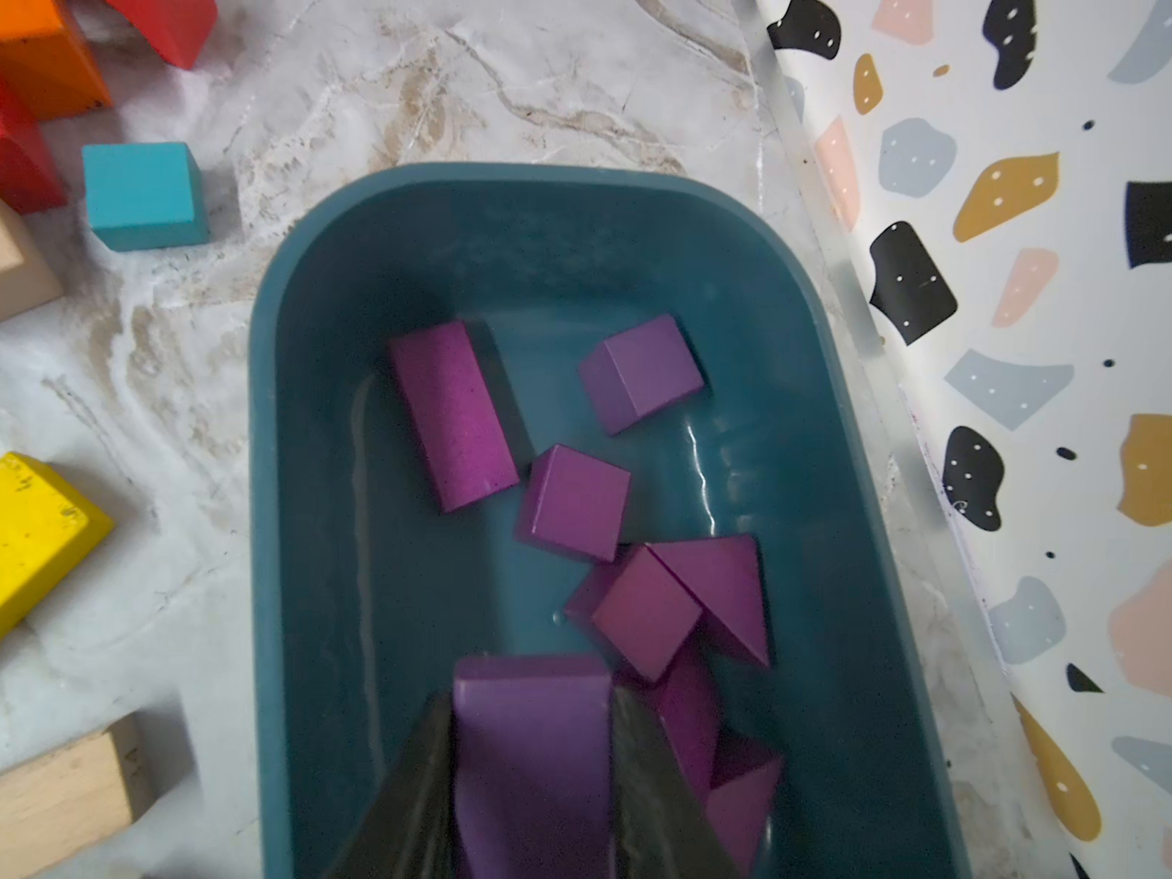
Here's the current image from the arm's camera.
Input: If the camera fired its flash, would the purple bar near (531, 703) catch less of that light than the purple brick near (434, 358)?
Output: no
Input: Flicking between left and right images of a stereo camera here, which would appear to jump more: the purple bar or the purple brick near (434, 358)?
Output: the purple bar
